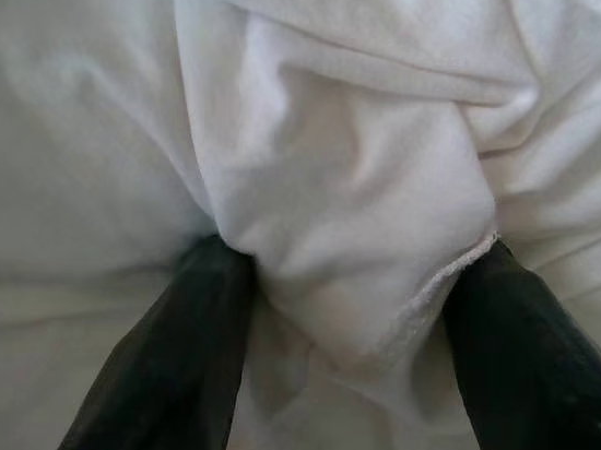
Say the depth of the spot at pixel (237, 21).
0.067 m or so.
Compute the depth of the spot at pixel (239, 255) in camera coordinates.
Looks like 0.084 m.
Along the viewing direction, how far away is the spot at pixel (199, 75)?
Around 0.069 m.
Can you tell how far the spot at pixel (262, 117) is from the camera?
Its depth is about 0.070 m.
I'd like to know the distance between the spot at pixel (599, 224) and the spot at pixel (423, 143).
Around 0.044 m.
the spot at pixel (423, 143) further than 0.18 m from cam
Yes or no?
no
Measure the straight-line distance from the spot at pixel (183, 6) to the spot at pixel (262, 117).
The distance is about 0.020 m.
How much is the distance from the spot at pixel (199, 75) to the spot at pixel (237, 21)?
Straight line: 0.010 m.
